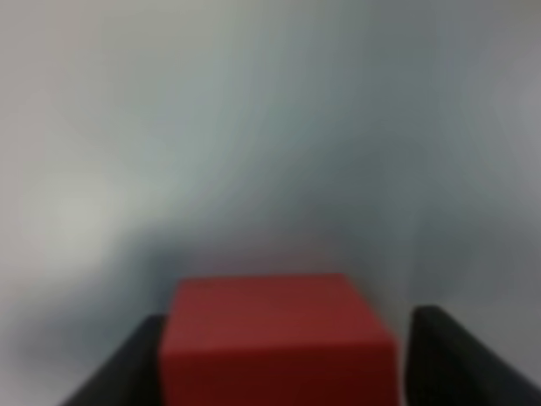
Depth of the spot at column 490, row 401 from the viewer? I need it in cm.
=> around 10.2 centimetres
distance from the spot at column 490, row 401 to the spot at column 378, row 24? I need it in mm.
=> around 78 millimetres
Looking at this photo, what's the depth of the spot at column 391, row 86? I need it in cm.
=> around 11.5 centimetres
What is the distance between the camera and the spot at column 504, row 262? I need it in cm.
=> around 12.2 centimetres
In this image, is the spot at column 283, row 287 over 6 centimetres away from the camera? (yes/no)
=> yes
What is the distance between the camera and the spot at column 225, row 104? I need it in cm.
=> around 11.3 centimetres
